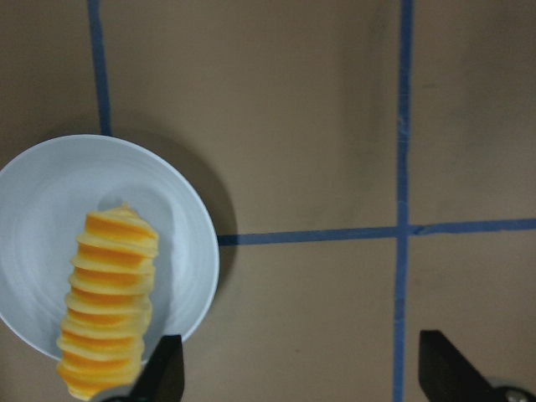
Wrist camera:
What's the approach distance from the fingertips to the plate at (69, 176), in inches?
Around 8.1 in to go.
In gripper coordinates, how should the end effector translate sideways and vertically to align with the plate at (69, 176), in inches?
Shift 7.8 in to the left and 2.3 in up.
